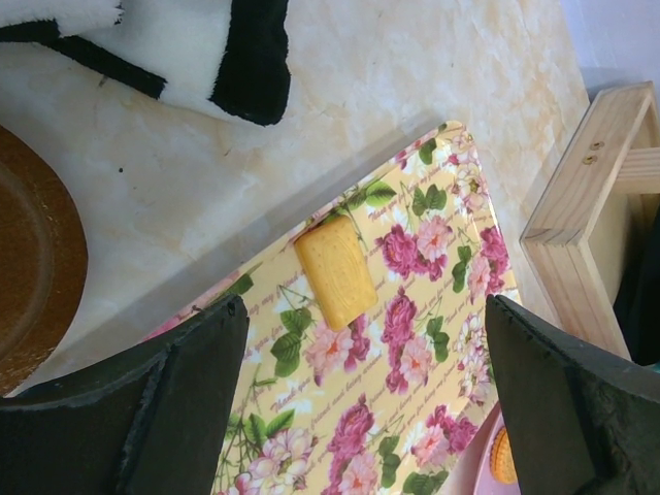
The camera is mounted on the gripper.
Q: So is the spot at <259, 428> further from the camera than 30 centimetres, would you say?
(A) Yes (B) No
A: B
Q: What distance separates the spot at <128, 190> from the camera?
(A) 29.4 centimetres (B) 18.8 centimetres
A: B
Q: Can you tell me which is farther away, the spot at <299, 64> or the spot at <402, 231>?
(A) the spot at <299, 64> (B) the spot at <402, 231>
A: B
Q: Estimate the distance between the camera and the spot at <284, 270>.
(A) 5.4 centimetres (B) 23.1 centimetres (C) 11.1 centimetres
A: B
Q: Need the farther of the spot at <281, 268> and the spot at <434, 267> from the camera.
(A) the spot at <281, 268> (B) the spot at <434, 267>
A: B
